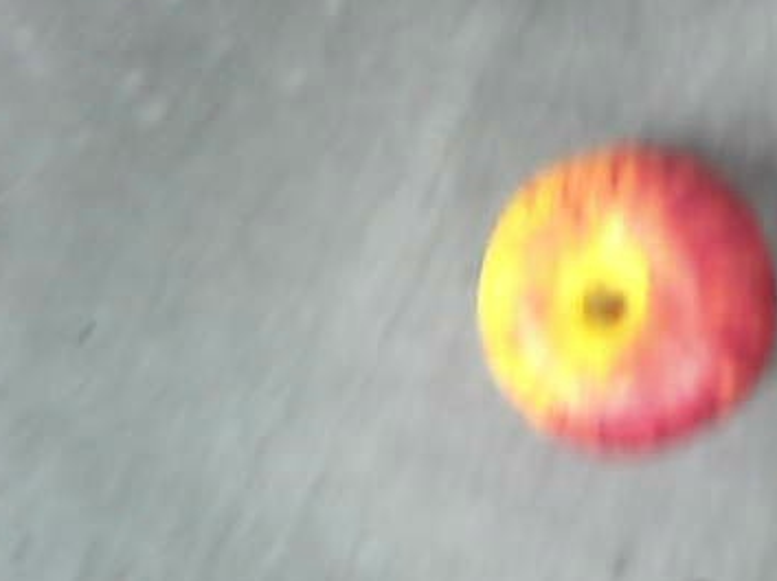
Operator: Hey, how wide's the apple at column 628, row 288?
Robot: 0.070 m or so.
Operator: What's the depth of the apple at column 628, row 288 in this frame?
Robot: 0.225 m from the camera.
